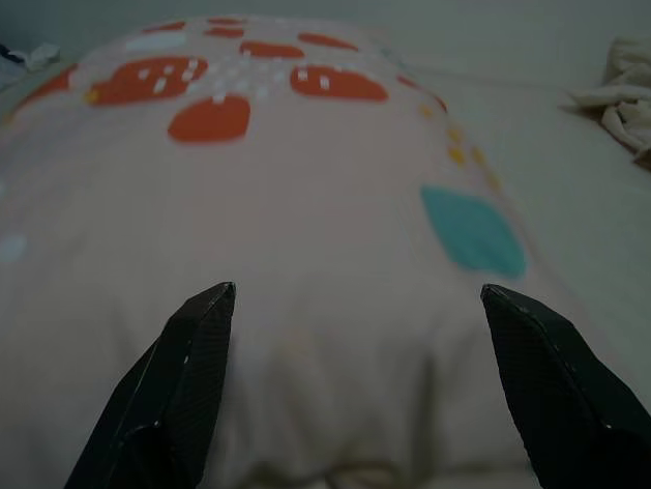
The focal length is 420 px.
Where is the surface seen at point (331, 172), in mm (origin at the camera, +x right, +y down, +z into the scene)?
(3, -35, 206)

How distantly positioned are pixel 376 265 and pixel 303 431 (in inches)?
2.59

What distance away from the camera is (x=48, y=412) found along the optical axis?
133mm

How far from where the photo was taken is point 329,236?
173 mm

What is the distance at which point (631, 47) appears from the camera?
824mm

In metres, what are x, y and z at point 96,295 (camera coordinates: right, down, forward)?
(-0.080, 0.018, 0.147)

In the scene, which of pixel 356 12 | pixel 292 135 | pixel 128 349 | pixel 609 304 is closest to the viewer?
pixel 128 349

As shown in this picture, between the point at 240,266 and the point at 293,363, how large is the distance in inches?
1.60

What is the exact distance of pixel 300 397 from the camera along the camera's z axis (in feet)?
0.47

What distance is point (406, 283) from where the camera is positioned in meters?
0.16

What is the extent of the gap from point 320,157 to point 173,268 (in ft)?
0.32

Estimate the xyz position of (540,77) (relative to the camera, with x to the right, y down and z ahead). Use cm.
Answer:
(45.1, -35.0, 87.4)

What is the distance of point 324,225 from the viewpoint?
177 mm

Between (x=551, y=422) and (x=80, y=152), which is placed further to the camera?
(x=80, y=152)

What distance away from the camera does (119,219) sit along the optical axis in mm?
170

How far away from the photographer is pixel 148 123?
0.768ft

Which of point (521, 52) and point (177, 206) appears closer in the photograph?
point (177, 206)

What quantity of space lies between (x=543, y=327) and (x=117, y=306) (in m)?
0.13

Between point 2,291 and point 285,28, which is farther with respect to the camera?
point 285,28

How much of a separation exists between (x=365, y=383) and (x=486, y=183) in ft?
0.51

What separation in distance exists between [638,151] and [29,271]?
2.598 feet

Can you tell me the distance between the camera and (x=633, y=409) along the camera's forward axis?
67mm

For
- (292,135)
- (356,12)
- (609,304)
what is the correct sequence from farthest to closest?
(356,12) → (609,304) → (292,135)
